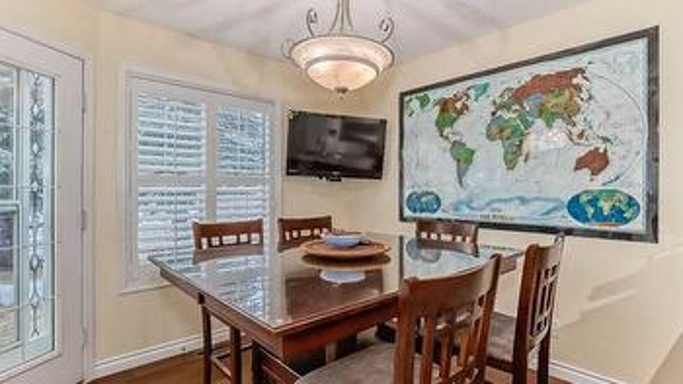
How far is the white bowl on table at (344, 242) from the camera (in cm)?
185.5
